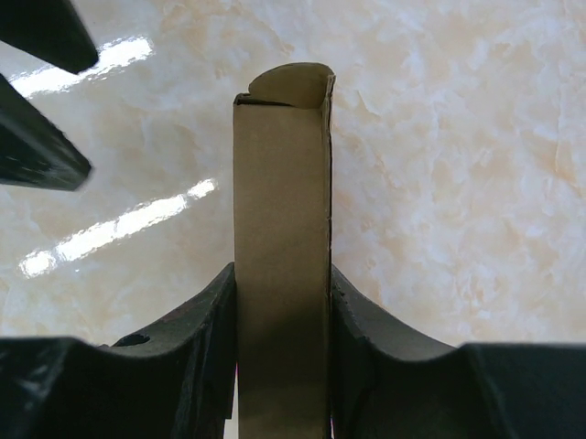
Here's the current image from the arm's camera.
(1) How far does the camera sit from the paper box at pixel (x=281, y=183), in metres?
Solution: roughly 0.117 m
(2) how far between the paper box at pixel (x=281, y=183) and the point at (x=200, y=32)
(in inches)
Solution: roughly 6.9 in
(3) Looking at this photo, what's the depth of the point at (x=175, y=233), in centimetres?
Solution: roughly 24.1 cm
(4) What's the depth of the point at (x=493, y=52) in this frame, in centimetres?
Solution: roughly 28.5 cm
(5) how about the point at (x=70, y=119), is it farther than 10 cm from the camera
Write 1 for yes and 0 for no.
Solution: 1
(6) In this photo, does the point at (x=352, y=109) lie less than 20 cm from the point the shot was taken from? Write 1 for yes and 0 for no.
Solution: 0
